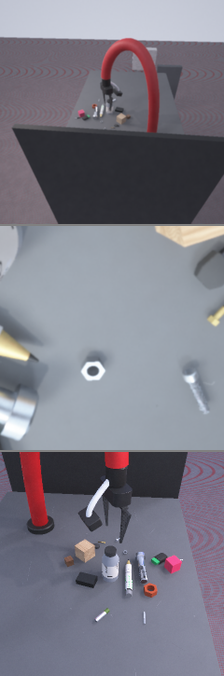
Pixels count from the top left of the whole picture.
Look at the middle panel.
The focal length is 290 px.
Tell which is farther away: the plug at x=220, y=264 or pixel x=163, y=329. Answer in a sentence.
Of the two, the plug at x=220, y=264 and pixel x=163, y=329, the farther is pixel x=163, y=329.
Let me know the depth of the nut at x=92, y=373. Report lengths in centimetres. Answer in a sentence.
Measured from the camera, the nut at x=92, y=373 is 19.6 centimetres away.
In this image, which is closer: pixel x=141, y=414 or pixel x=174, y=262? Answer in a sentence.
From the camera's viewpoint, the closer of pixel x=141, y=414 and pixel x=174, y=262 is pixel x=174, y=262.
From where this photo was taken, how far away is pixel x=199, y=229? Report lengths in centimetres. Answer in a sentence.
Relative to the camera, pixel x=199, y=229 sits at a depth of 12.0 centimetres.
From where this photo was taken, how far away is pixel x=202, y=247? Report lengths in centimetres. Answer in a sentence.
Along the camera's viewing axis, pixel x=202, y=247 is 16.8 centimetres out.
